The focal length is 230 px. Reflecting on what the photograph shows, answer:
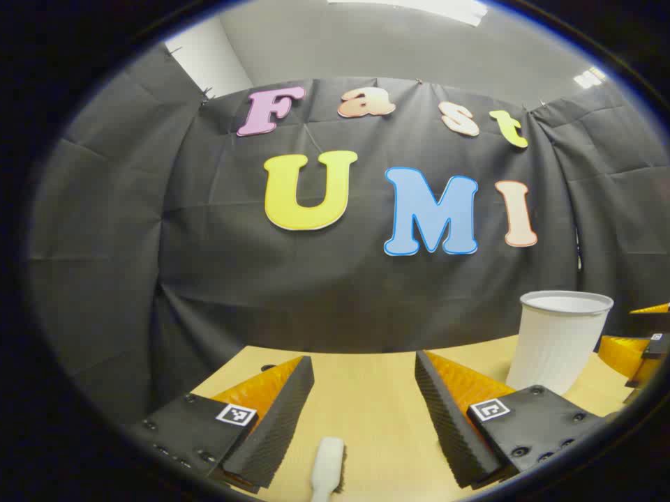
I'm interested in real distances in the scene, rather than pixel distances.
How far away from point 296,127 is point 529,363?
995 mm

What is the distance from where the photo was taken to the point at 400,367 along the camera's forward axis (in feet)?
1.634

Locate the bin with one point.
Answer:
(558, 337)

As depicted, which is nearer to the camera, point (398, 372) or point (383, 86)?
point (398, 372)

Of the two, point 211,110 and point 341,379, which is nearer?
point 341,379

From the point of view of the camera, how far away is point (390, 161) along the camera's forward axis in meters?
0.635

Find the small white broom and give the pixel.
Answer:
(329, 466)

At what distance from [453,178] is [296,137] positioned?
0.549 metres

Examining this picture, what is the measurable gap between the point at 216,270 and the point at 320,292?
0.367 m

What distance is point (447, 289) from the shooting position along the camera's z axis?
0.606 metres

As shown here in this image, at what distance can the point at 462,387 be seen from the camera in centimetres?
7.6

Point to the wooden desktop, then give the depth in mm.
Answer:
(366, 390), 388 mm

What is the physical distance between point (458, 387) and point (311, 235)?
0.601m

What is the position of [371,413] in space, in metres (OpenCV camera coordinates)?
(0.056, 0.339, 0.304)

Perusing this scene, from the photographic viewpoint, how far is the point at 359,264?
0.634 meters

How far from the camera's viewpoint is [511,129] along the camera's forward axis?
22.85 inches

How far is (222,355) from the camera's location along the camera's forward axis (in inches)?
26.26

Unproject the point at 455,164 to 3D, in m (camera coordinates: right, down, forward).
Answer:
(0.390, -0.333, 0.611)

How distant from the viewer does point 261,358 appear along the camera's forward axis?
0.600m
